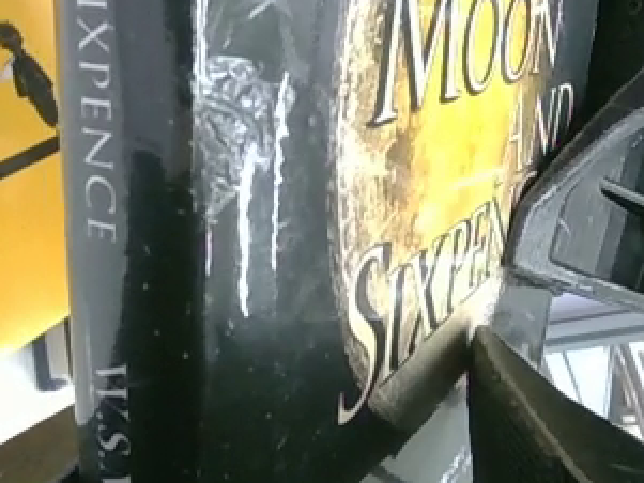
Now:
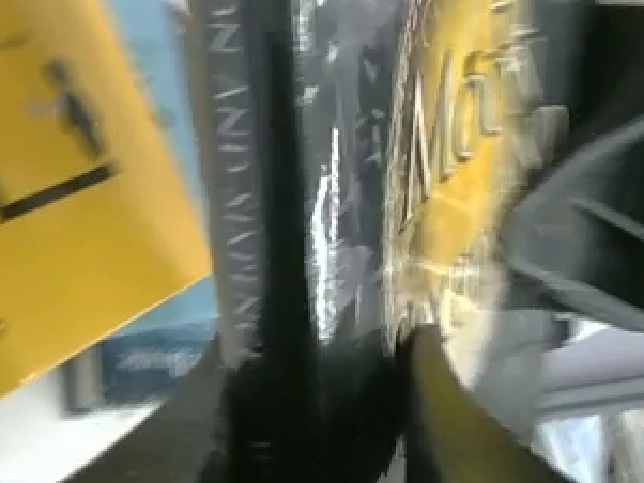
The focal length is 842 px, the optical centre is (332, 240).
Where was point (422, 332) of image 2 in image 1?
moved
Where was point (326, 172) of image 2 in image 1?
moved
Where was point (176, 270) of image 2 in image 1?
hidden
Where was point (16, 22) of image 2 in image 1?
out of view
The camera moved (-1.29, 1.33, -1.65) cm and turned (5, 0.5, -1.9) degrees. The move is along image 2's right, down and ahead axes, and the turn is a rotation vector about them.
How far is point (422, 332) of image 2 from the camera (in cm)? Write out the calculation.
Match in image 1: it moved, so can't triangulate
Depth by eye ~ 13.9 cm
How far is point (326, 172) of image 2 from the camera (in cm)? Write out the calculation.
Match in image 1: it moved, so can't triangulate
Depth by eye ~ 10.6 cm
